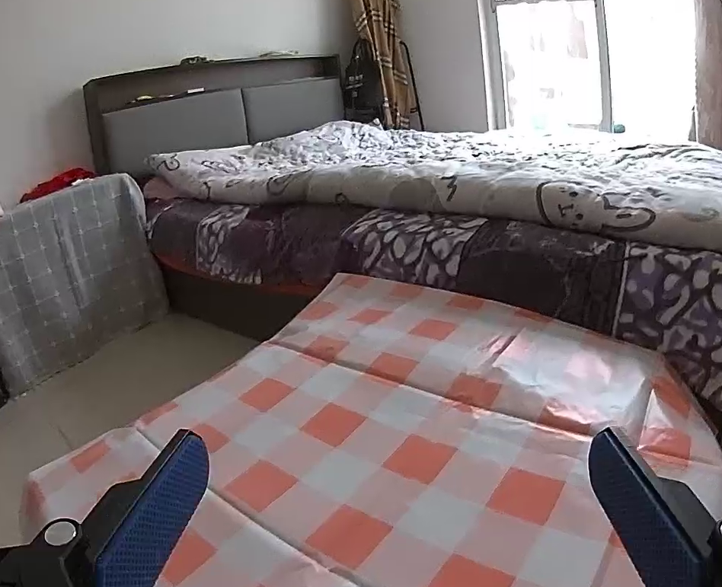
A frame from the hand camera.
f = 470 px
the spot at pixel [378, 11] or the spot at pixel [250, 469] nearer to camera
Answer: the spot at pixel [250, 469]
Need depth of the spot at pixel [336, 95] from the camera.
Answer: around 8.4ft
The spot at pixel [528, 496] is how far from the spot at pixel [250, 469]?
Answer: around 0.9ft
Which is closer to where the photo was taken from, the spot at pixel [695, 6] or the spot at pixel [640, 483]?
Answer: the spot at pixel [640, 483]
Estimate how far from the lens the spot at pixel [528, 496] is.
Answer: around 1.2ft
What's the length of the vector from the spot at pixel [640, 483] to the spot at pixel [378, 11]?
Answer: around 10.2ft
